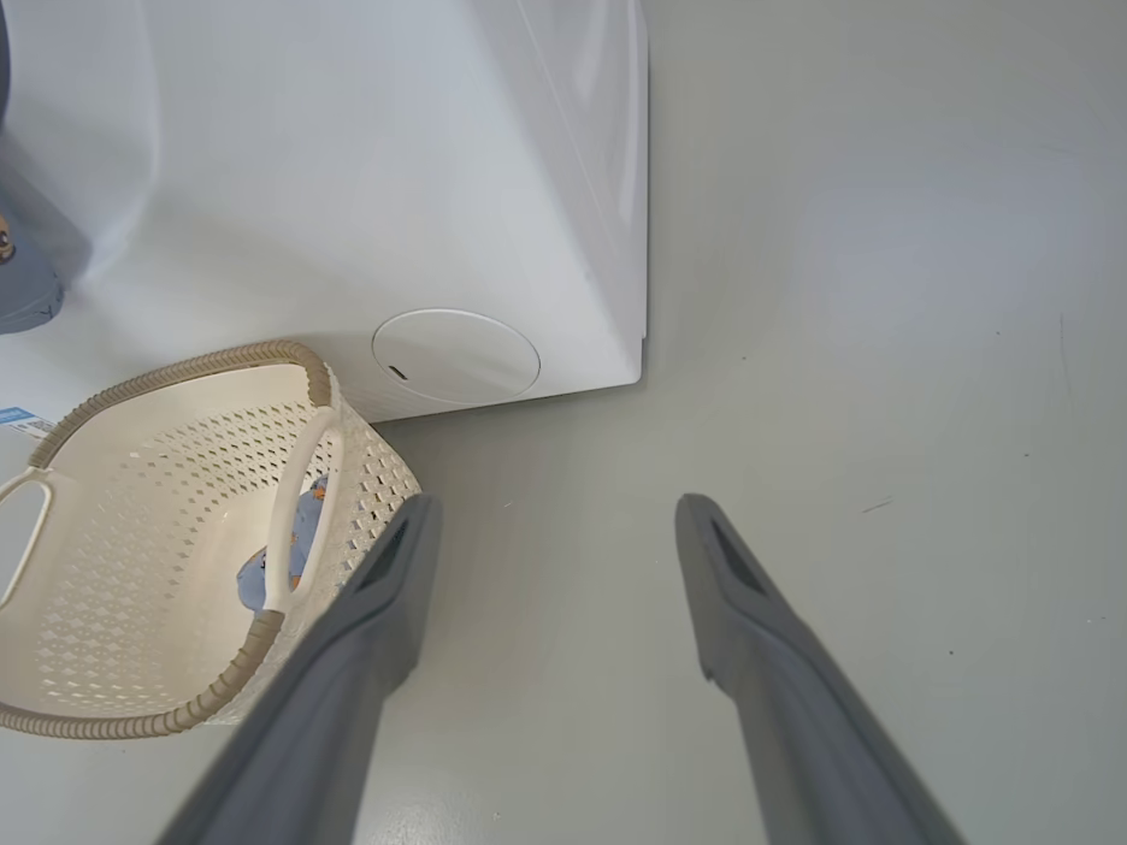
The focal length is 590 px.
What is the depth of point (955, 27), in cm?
43.7
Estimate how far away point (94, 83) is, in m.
0.24
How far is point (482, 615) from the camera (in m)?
0.38
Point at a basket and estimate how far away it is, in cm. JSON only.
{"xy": [119, 649], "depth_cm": 44.0}
